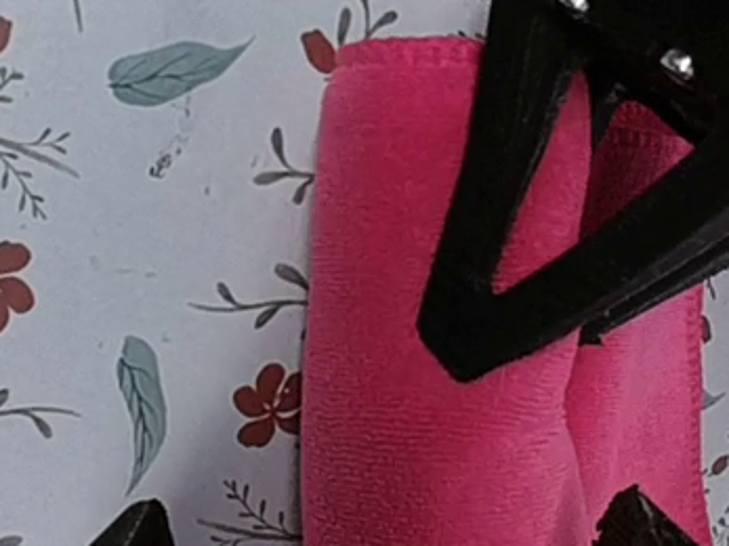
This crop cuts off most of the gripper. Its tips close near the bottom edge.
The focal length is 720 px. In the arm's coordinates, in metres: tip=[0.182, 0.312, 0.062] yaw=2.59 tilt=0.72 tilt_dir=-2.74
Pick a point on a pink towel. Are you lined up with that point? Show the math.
Pink towel: at (417, 448)
Spot straight below the gripper: (291, 467)
Offset right in the image ≈ 0.014 m
Offset up in the image ≈ 0.008 m
Image right, in the arm's axes = (cos(yaw), sin(yaw)) = (cos(2.59), sin(2.59)) = (-0.852, 0.524)
Image up, in the arm's axes = (-sin(yaw), cos(yaw)) = (-0.524, -0.852)
Move = offset right * image right + offset up * image up = 0.014 * (-0.852, 0.524) + 0.008 * (-0.524, -0.852) = (-0.016, 0.001) m
Goal = tip + move = (0.182, 0.312) + (-0.016, 0.001) = (0.166, 0.313) m
Distance to move = sqrt((-0.016)^2 + 0.001^2) = 0.016 m
Lined up (within 0.02 m)? 0.016 < 0.02, so yes
